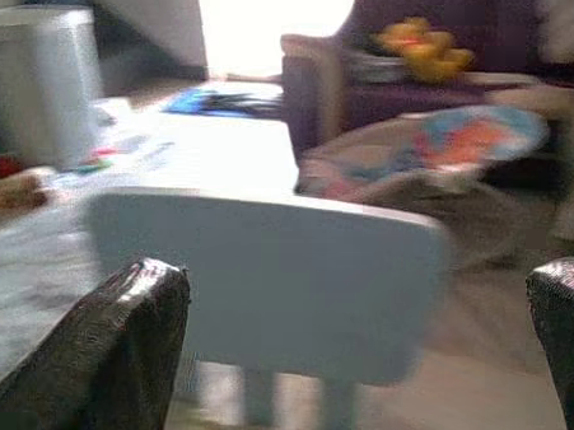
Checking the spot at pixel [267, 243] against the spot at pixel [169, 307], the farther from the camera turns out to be the spot at pixel [267, 243].
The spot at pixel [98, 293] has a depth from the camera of 3.3 in.
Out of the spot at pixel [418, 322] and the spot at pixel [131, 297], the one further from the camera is the spot at pixel [418, 322].
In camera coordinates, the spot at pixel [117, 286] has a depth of 3.3 in.
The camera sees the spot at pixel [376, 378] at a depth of 20.8 in.
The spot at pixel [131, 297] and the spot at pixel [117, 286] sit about 0.2 in from each other.
